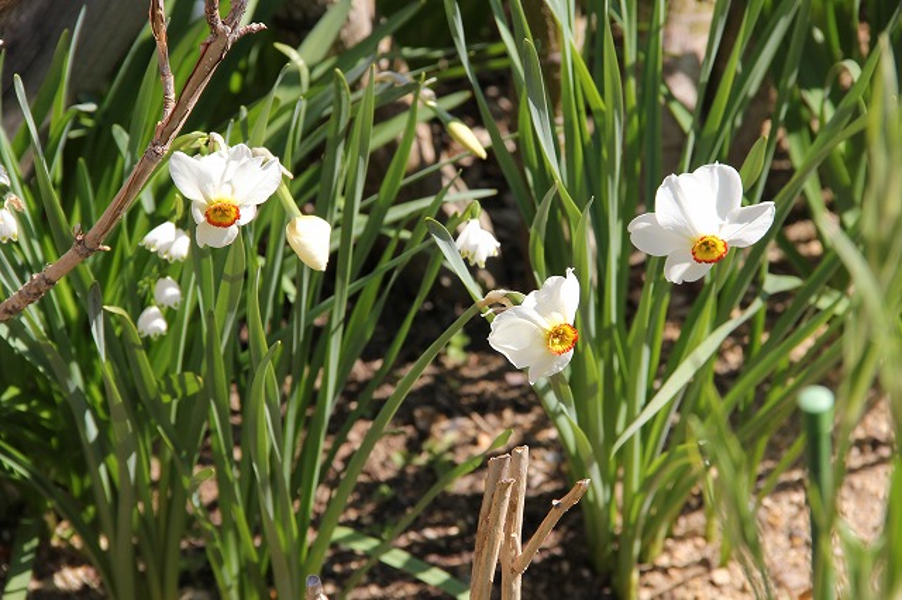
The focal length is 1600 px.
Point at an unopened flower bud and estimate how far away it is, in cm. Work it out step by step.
Pixel: (309, 240)
Edges: (299, 217), (323, 269)
Apparent span = sqrt((323 - 299)^2 + (269 - 217)^2) = 57 px
Physical span ≈ 2.4 cm
Depth = focal length * physical span / apparent span = 1600 * 2.4 / 57 = 67.4 cm
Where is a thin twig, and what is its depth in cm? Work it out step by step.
Pixel: (550, 524)
Edges: (515, 569), (585, 479)
Apparent span = sqrt((585 - 515)^2 + (569 - 479)^2) = 114 px
Physical span ≈ 4.6 cm
Depth = focal length * physical span / apparent span = 1600 * 4.6 / 114 = 64.6 cm
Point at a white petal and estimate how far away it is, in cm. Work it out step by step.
Pixel: (684, 207)
Edges: (663, 183), (708, 233)
Apparent span = sqrt((708 - 663)^2 + (233 - 183)^2) = 67 px
Physical span ≈ 2.8 cm
Depth = focal length * physical span / apparent span = 1600 * 2.8 / 67 = 66.9 cm
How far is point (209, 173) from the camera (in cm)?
67.4
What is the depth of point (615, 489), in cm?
87.9
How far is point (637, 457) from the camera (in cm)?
85.4
